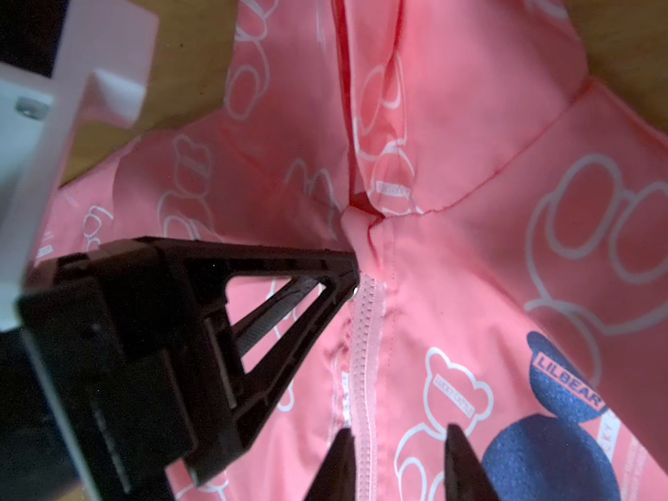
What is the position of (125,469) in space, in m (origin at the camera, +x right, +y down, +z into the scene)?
(-0.050, 0.050, 0.097)

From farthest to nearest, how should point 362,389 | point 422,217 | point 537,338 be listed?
1. point 362,389
2. point 422,217
3. point 537,338

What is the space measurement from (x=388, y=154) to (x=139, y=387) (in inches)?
4.53

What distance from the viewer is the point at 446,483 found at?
8.6 cm

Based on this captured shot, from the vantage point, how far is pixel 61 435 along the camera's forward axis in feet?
0.332

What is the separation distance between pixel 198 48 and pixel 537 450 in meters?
0.262

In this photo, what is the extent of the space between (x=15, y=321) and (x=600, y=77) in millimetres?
187

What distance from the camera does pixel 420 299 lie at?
0.513 ft

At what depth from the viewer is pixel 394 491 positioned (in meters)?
0.167

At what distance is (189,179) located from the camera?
0.650ft

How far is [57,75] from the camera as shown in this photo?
0.103 meters

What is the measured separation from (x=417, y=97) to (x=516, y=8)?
4.5cm

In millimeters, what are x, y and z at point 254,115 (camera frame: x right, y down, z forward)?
(-40, -66, 195)

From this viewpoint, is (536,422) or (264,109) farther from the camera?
(264,109)

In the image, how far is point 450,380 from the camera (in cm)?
15.1

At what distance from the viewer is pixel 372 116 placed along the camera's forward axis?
15.0 centimetres

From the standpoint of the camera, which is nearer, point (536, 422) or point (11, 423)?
point (11, 423)

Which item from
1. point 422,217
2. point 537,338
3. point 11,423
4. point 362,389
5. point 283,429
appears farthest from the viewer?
point 283,429

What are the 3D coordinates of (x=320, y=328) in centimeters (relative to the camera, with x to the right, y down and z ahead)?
(-0.4, 2.9, 14.9)

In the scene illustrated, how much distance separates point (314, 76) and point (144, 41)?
0.253ft

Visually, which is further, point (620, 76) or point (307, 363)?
point (307, 363)

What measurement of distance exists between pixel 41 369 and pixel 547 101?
16.5cm

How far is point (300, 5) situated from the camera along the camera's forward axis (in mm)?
167
